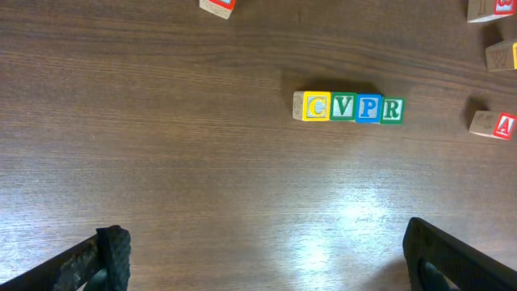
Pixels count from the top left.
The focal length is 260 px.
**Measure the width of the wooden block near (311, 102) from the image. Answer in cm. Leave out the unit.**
4

